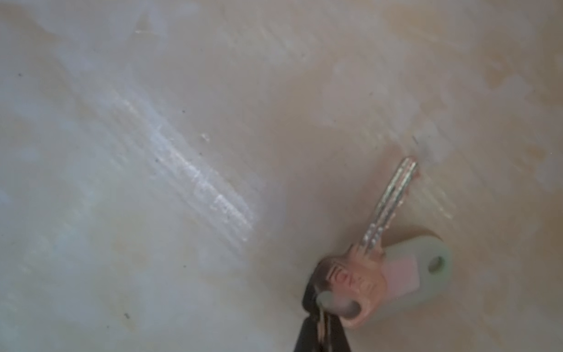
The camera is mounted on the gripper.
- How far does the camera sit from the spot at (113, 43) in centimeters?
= 9.9
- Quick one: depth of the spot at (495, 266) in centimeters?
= 9.9
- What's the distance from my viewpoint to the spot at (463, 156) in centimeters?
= 9.2
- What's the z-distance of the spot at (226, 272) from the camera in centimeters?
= 11.3
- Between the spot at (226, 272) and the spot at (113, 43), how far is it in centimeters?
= 7.7
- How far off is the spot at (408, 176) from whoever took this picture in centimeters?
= 9.6
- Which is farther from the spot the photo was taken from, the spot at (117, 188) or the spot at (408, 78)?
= spot at (117, 188)
